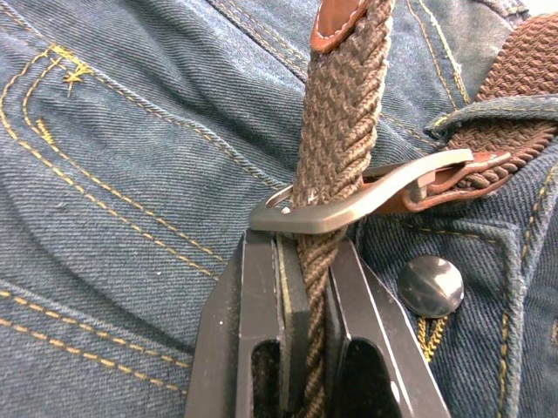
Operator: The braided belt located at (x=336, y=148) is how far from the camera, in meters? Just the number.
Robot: 0.068
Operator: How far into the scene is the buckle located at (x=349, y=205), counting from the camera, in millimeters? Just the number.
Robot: 63
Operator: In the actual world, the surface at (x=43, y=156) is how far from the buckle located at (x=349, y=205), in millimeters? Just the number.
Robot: 76
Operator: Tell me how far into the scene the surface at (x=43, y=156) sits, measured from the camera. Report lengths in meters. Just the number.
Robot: 0.085
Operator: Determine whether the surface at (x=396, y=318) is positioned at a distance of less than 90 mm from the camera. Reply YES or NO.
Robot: YES.
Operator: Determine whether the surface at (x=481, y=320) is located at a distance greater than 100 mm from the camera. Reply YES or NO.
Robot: NO.
